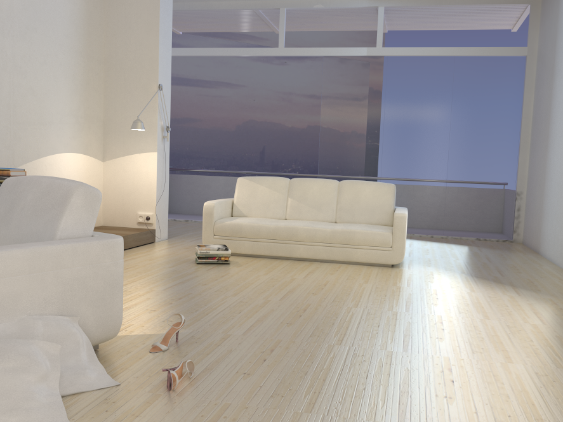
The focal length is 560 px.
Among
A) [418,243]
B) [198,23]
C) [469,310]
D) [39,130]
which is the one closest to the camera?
[469,310]

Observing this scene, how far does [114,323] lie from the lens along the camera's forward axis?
2778 millimetres

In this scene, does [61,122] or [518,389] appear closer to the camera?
[518,389]

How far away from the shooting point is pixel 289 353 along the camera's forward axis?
288 centimetres

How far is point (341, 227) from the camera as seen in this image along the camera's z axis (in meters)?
5.81

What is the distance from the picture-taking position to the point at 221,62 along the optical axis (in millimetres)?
13685

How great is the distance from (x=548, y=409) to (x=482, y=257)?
15.0 feet

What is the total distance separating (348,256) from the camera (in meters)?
5.75

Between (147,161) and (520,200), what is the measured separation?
5364 millimetres

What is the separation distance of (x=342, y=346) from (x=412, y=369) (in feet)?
1.49

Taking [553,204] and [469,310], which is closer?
[469,310]

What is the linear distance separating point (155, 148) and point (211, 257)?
6.40ft

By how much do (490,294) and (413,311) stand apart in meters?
1.04

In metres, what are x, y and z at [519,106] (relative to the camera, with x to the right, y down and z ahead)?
(3.50, -1.53, 8.23)

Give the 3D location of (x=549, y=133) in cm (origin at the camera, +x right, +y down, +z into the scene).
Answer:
(336, -97, 699)

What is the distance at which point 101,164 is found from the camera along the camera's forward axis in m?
6.93

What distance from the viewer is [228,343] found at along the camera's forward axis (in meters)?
3.02

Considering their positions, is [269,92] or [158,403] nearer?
[158,403]

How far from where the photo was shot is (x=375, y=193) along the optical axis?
6.27 meters

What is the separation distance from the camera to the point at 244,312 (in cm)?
368

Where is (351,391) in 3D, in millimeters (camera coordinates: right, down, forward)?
(302, 780, 2414)

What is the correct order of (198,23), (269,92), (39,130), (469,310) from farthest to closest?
1. (269,92)
2. (198,23)
3. (39,130)
4. (469,310)

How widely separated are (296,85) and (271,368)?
12642 millimetres
